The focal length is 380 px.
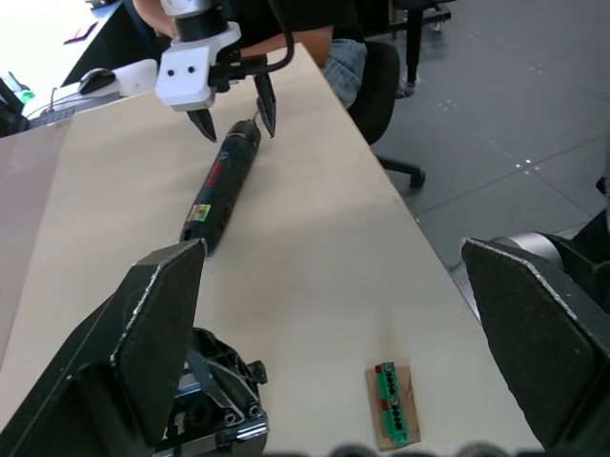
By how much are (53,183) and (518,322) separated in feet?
1.651

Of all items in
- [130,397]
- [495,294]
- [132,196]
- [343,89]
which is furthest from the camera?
[343,89]

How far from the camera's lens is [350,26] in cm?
87.8

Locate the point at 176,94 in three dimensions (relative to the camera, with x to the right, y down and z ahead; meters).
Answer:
(-0.095, -0.099, 0.284)

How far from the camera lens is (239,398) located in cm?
17.5

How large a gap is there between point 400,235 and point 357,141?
12.7 centimetres

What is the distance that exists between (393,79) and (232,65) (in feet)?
2.658

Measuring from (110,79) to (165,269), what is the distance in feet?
3.102

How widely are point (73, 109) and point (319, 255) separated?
759 millimetres

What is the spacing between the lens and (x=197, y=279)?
0.315 ft

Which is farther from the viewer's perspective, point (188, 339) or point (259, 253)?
point (259, 253)

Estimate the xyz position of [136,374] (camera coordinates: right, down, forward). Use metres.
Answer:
(-0.028, 0.025, 0.062)

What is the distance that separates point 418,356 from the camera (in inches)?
9.62

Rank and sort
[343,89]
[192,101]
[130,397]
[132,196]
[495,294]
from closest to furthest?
[130,397] → [495,294] → [192,101] → [132,196] → [343,89]

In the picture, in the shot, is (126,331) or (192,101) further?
(192,101)

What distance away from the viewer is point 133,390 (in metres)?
0.061

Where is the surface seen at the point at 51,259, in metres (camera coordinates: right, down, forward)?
(-0.243, 0.034, 0.360)

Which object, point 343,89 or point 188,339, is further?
point 343,89

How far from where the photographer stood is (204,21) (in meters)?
0.306

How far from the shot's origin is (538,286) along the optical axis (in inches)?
2.76

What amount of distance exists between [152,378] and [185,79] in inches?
10.46

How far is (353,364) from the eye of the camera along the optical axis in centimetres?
25.0

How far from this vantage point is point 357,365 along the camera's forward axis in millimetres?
249
